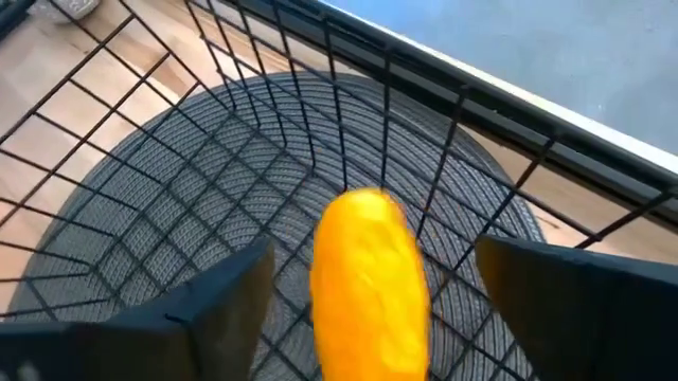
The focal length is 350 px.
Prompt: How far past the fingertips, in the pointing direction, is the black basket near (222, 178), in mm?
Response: 147 mm

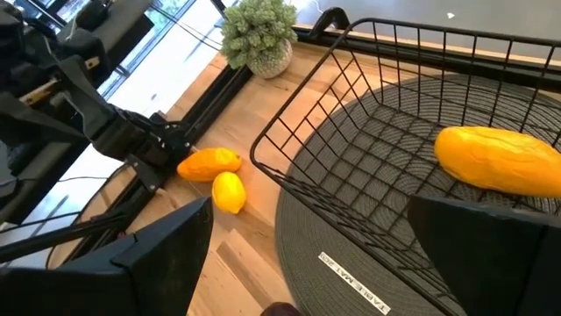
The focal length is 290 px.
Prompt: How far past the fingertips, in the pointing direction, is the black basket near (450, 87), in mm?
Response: 297 mm

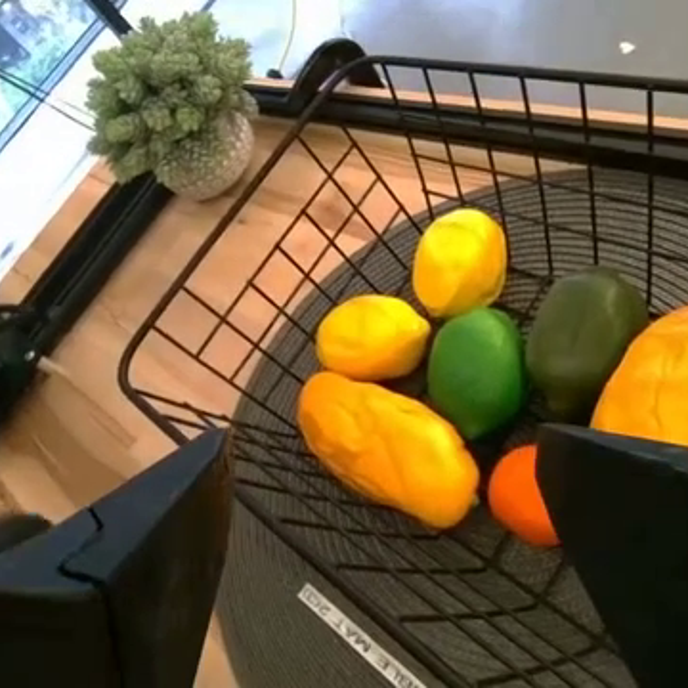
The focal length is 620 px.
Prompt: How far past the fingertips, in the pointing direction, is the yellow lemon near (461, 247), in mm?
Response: 246 mm

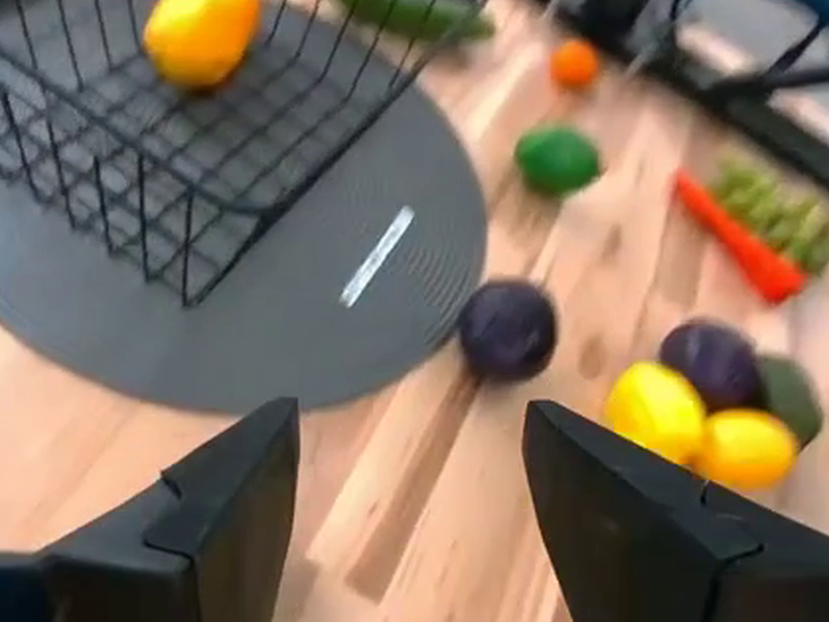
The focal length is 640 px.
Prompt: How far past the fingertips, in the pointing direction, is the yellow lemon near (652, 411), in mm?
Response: 249 mm

